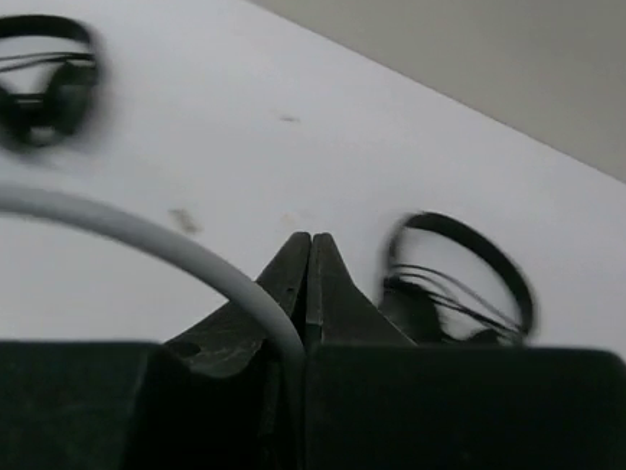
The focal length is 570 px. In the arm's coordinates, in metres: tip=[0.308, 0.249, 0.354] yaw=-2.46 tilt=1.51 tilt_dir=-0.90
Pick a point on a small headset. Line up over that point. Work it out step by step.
Small headset: pixel (20, 123)
Going straight down, the gripper lands at: (233, 467)
Gap right in the picture ≈ -0.214 m
Gap up in the picture ≈ 0.249 m
Picture right, in the arm's axes = (cos(yaw), sin(yaw)) = (cos(-2.46), sin(-2.46)) = (-0.777, -0.630)
Picture up, in the arm's axes = (-sin(yaw), cos(yaw)) = (0.630, -0.777)
Move = gap right × picture right + gap up × picture up = -0.214 × (-0.777, -0.630) + 0.249 × (0.630, -0.777) = (0.323, -0.059) m
Target = tip + move = (0.308, 0.249) + (0.323, -0.059) = (0.631, 0.190) m
Distance to move = √(0.323² + (-0.059)²) = 0.328 m
Lined up before moving (within 0.02 m)? 0.328 ≥ 0.02, so no
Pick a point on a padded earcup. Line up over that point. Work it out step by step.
Padded earcup: pixel (71, 82)
Going straight down, the gripper lands at: (233, 467)
Gap right in the picture ≈ -0.179 m
Gap up in the picture ≈ 0.286 m
Picture right, in the arm's axes = (cos(yaw), sin(yaw)) = (cos(-2.46), sin(-2.46)) = (-0.777, -0.630)
Picture up, in the arm's axes = (-sin(yaw), cos(yaw)) = (0.630, -0.777)
Move = gap right × picture right + gap up × picture up = -0.179 × (-0.777, -0.630) + 0.286 × (0.630, -0.777) = (0.319, -0.109) m
Target = tip + move = (0.308, 0.249) + (0.319, -0.109) = (0.627, 0.140) m
Distance to move = √(0.319² + (-0.109)²) = 0.337 m
Lined up before moving (within 0.02 m)? 0.337 ≥ 0.02, so no
